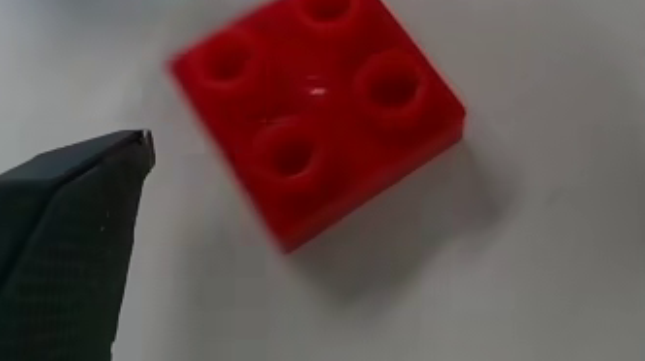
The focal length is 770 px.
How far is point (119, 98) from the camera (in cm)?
12.3
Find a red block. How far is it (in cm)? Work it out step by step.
Location: (319, 99)
Edge pixels: (228, 158), (409, 38)
Size in the image = √((409 − 228)² + (158 − 38)²) = 217 px
True size ≈ 3.0 cm
Distance = focal length × true size / size in the image = 770 × 3.0 / 217 = 10.6 cm
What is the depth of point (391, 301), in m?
0.112
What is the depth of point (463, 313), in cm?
11.1
